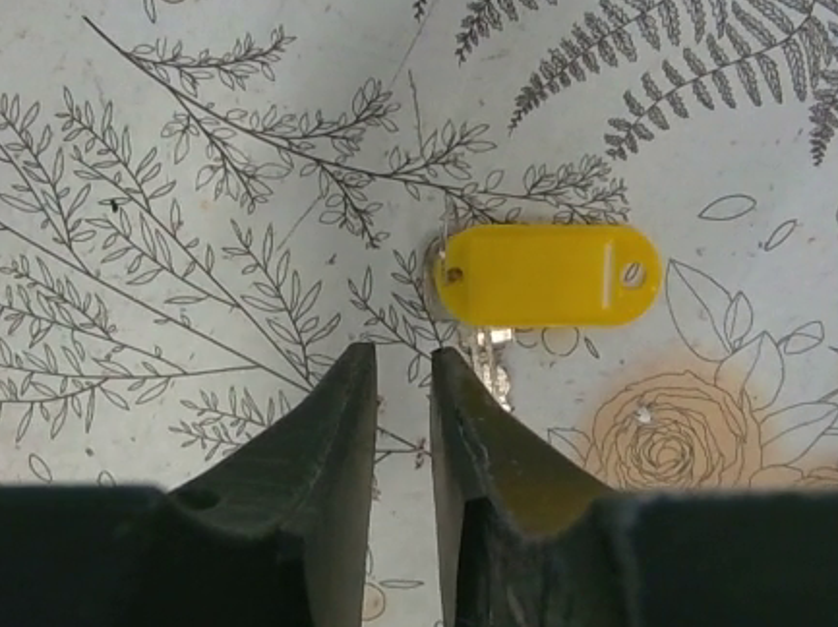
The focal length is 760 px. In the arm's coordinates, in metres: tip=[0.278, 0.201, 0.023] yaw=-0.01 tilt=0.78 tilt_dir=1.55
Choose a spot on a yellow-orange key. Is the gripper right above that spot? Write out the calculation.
Yellow-orange key: at (504, 273)
Spot straight below the gripper: (402, 348)
Offset right in the picture: about 0.021 m
Offset up in the picture: about 0.017 m
Picture right, in the arm's axes = (cos(yaw), sin(yaw)) = (cos(-0.01), sin(-0.01)) = (1.000, -0.010)
Picture up, in the arm's axes = (-sin(yaw), cos(yaw)) = (0.010, 1.000)
Move = offset right * picture right + offset up * picture up = 0.021 * (1.000, -0.010) + 0.017 * (0.010, 1.000) = (0.021, 0.017) m
Target = tip + move = (0.278, 0.201) + (0.021, 0.017) = (0.299, 0.218) m
Distance to move = sqrt(0.021^2 + 0.017^2) = 0.027 m
Lined up (within 0.02 m)? 0.027 >= 0.02, so no
